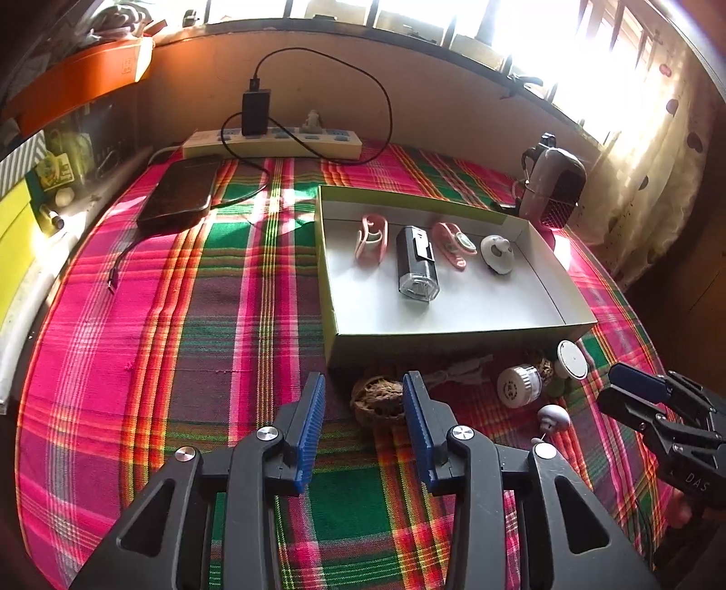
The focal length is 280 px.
the plaid cloth near (136, 363) distance from viewpoint ... 12.6 centimeters.
real distance the crumpled pale scrap near (458, 370) to the plaid cloth near (136, 363) ... 19.7 centimeters.
the point at (215, 408) camera distance ... 12.6 centimeters.
the point at (182, 339) or the point at (263, 94) in front ... The point at (182, 339).
the crumpled pale scrap near (458, 370) depth estimate ... 15.7 centimeters.
depth at the white ribbed cap near (517, 386) ... 14.8 centimeters.
the point at (414, 312) camera depth ... 19.4 centimeters.
the point at (340, 97)-the point at (224, 366) closer to camera ... The point at (224, 366).
